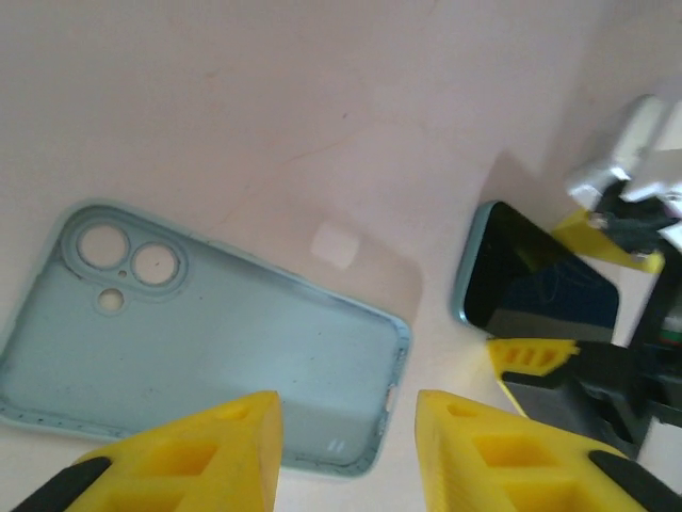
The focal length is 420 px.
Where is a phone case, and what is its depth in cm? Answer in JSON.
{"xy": [214, 341], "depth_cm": 16.1}
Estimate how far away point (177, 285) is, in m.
0.156
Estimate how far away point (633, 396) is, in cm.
15.2
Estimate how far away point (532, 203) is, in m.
0.256
